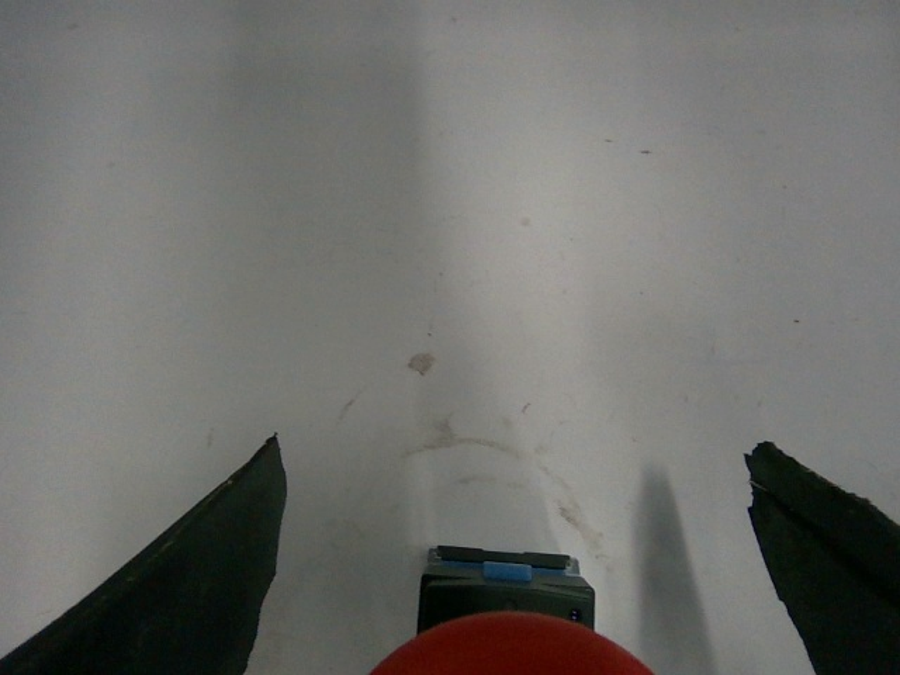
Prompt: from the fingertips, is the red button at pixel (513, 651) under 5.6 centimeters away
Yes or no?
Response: Yes.

